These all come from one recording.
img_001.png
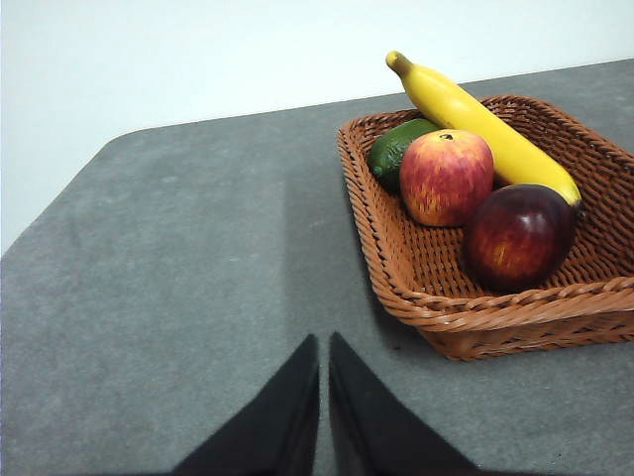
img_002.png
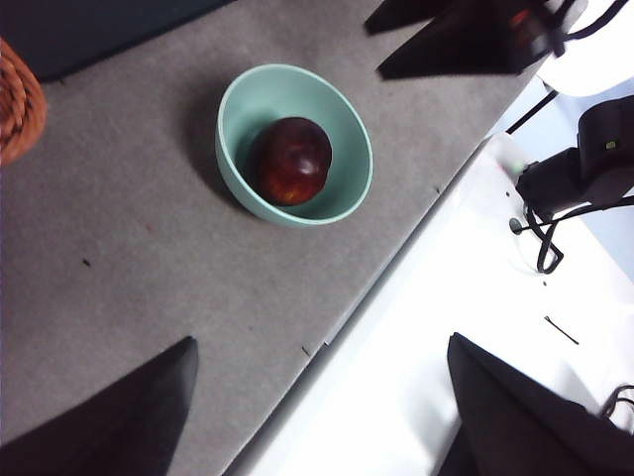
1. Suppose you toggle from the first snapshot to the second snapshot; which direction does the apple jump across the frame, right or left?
Left.
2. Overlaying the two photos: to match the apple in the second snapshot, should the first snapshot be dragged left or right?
Left.
